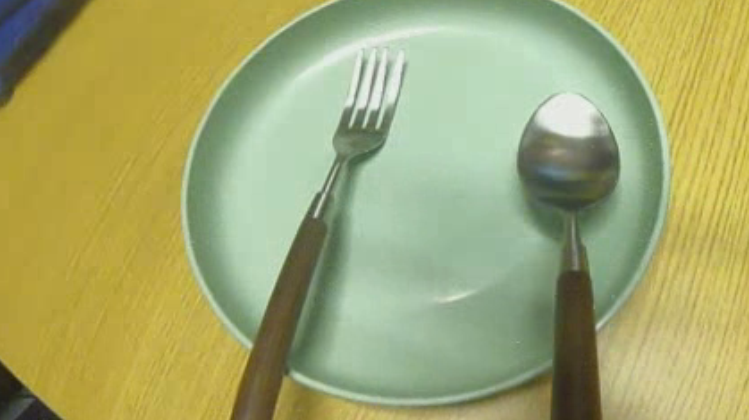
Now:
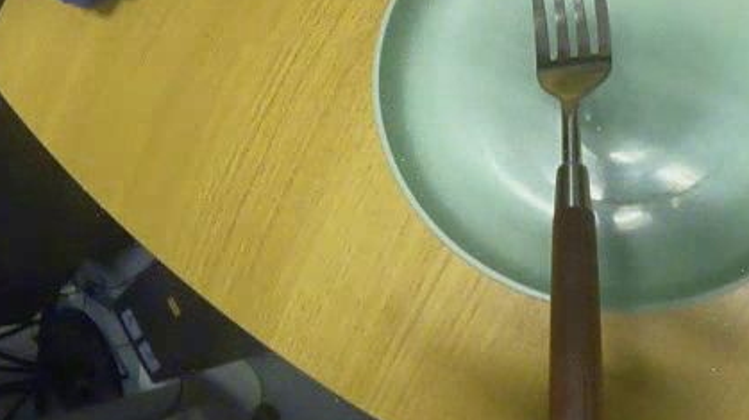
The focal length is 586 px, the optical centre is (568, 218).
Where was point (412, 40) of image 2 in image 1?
[231, 138]
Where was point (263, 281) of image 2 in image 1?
[94, 385]
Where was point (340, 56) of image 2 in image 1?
[171, 161]
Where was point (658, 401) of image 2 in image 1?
out of view
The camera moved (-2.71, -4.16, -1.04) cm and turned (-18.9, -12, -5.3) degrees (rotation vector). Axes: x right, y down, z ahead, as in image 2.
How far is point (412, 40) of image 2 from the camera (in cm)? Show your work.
Match in image 1: (231, 138)
Lens distortion: too large to triangulate
Estimated depth ≈ 24.6 cm
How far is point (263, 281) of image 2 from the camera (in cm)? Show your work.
Match in image 1: (94, 385)
Lens distortion: too large to triangulate
Estimated depth ≈ 27.5 cm
